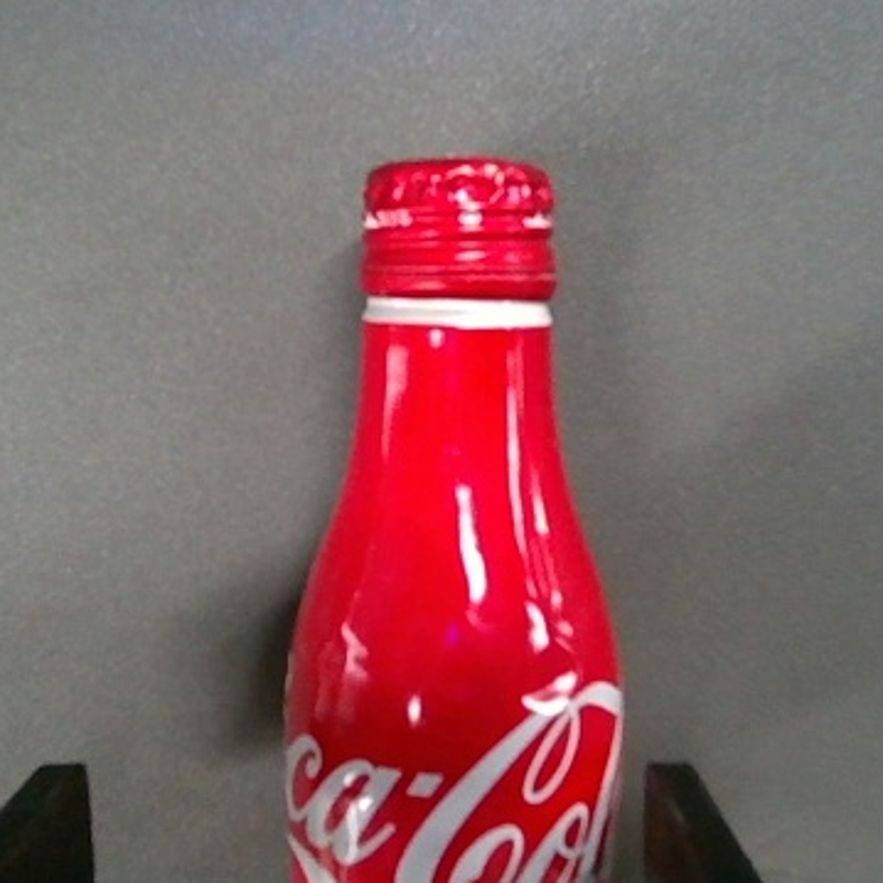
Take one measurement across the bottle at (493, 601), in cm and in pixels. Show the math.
Real size ~ 4.2 cm
Edge pixels: (303, 601), (603, 601)
Apparent size = 603 - 303 = 300 px
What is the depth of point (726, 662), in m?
0.174
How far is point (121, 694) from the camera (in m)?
0.171
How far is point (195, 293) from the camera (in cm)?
16.0
